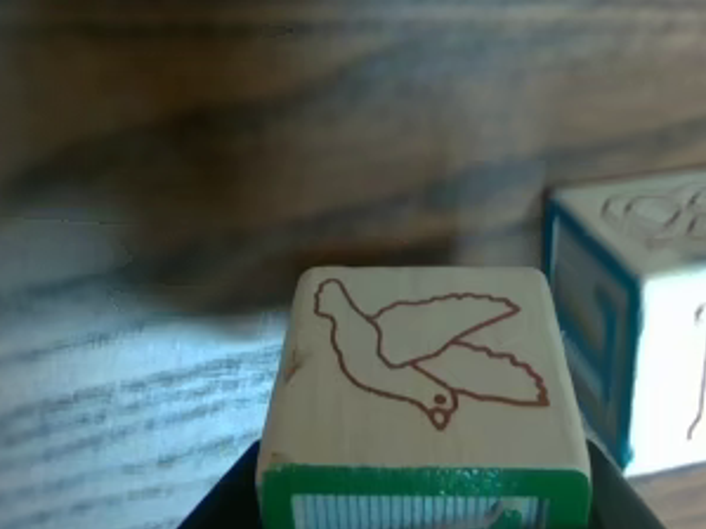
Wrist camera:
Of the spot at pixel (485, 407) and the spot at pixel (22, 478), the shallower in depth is the spot at pixel (485, 407).
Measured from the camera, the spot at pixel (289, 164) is 10 centimeters away.
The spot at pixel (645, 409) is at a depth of 9 centimeters.
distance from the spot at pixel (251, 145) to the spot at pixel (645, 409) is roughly 6 centimeters
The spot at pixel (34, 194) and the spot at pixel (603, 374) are 8 centimeters apart.
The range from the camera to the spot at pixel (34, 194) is 10 centimeters.
